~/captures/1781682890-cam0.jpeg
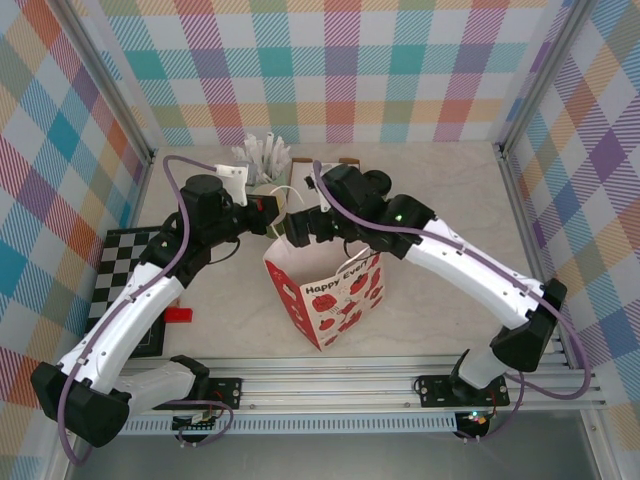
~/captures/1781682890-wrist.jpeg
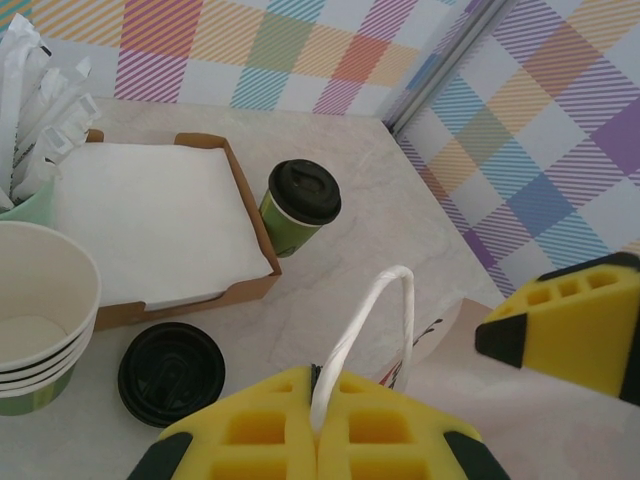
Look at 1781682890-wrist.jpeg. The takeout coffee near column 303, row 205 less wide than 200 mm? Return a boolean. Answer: True
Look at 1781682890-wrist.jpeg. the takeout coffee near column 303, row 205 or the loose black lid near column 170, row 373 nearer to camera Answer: The loose black lid
